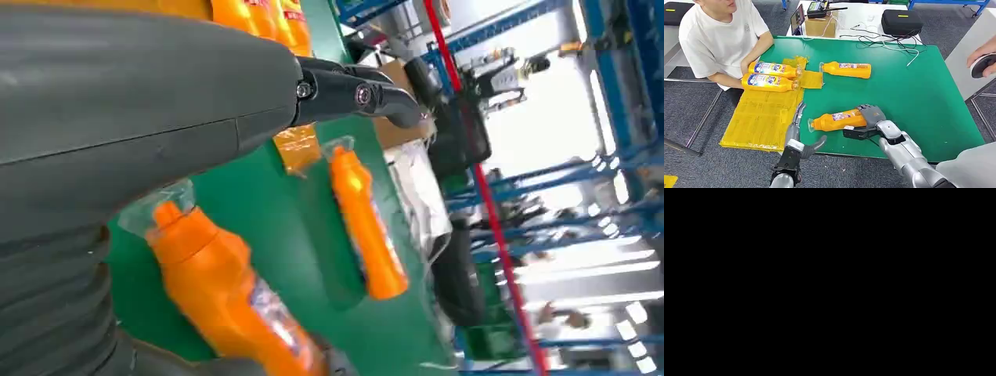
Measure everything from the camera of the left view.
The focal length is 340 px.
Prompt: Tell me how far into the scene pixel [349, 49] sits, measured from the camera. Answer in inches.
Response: 36.0 inches

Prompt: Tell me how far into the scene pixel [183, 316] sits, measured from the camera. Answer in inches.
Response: 12.0 inches

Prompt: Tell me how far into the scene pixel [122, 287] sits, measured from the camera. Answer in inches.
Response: 10.5 inches

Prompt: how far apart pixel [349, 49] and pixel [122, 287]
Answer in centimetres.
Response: 82.1 centimetres

